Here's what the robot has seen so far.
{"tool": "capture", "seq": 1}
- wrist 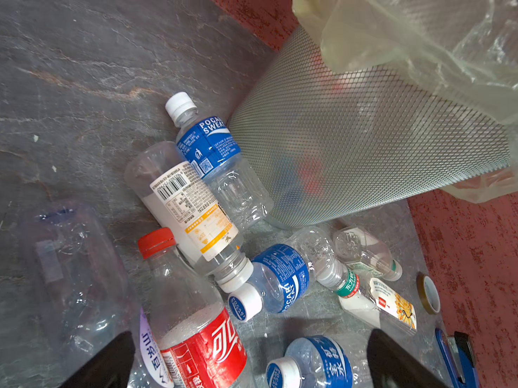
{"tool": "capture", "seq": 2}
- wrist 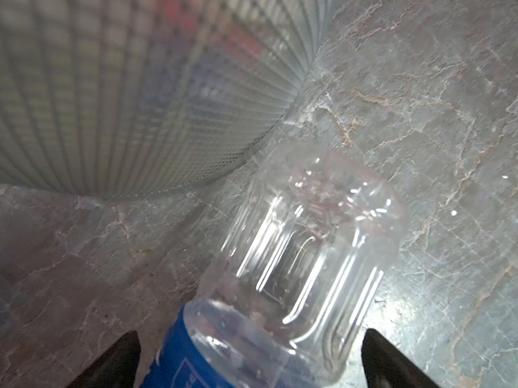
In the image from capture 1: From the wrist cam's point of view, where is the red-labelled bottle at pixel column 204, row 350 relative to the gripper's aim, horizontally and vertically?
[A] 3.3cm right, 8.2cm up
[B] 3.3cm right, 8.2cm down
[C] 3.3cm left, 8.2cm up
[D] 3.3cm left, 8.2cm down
D

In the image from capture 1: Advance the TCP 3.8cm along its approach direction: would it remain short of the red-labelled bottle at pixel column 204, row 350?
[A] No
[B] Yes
B

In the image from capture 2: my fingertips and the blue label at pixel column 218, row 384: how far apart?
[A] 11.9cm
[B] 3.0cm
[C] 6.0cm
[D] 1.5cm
B

